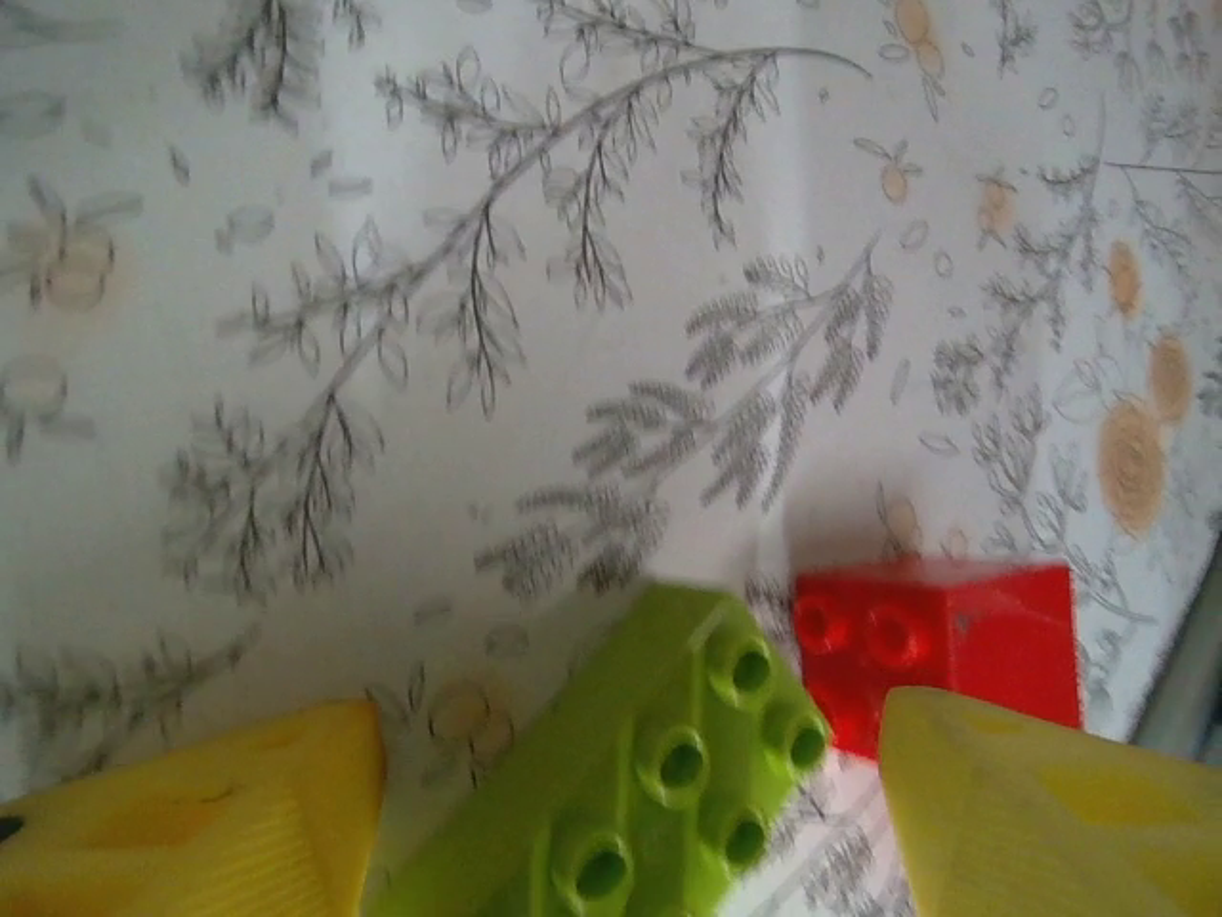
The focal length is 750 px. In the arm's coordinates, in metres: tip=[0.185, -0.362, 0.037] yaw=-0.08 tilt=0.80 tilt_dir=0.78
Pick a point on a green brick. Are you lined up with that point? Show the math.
Green brick: pixel (621, 793)
Where the gripper would land, going straight down: (631, 732)
Offset right in the picture ≈ -0.004 m
Offset up in the picture ≈ -0.006 m
Picture right, in the arm's axes = (cos(yaw), sin(yaw)) = (cos(-0.08), sin(-0.08)) = (0.997, -0.080)
Picture up, in the arm's axes = (-sin(yaw), cos(yaw)) = (0.080, 0.997)
Move = offset right × picture right + offset up × picture up = -0.004 × (0.997, -0.080) + (-0.006) × (0.080, 0.997) = (-0.004, -0.006) m
Goal = tip + move = (0.185, -0.362) + (-0.004, -0.006) = (0.181, -0.368) m
Distance to move = √((-0.004)² + (-0.006)²) = 0.007 m
Lined up (within 0.02 m)? 0.007 < 0.02, so yes
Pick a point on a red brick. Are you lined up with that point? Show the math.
Red brick: pixel (946, 640)
Where the gripper would land, going straight down: (631, 732)
Offset right in the picture ≈ 0.052 m
Offset up in the picture ≈ 0.008 m
Picture right, in the arm's axes = (cos(yaw), sin(yaw)) = (cos(-0.08), sin(-0.08)) = (0.997, -0.080)
Picture up, in the arm's axes = (-sin(yaw), cos(yaw)) = (0.080, 0.997)
Move = offset right × picture right + offset up × picture up = 0.052 × (0.997, -0.080) + 0.008 × (0.080, 0.997) = (0.052, 0.004) m
Goal = tip + move = (0.185, -0.362) + (0.052, 0.004) = (0.237, -0.358) m
Distance to move = √(0.052² + 0.004²) = 0.052 m
Lined up (within 0.02 m)? 0.052 ≥ 0.02, so no
